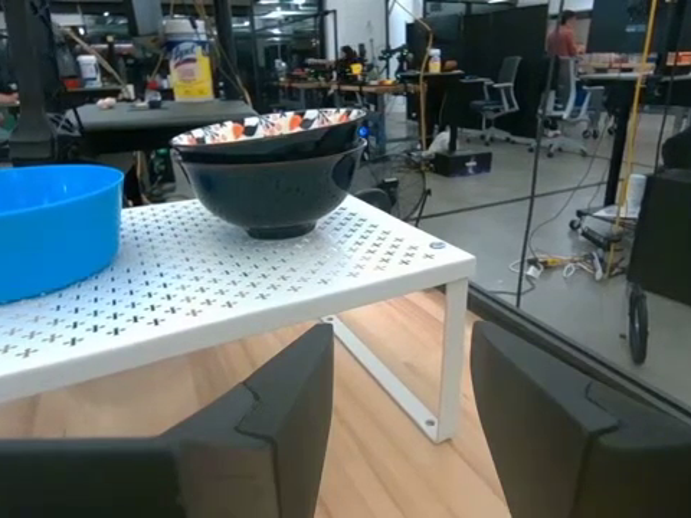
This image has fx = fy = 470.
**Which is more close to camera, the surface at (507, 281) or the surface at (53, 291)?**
The surface at (53, 291).

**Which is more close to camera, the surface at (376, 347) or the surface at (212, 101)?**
The surface at (376, 347).

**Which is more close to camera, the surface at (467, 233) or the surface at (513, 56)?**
The surface at (467, 233).

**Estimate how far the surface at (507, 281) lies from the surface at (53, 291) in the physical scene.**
204 centimetres.

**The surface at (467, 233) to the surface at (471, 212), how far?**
40 centimetres.

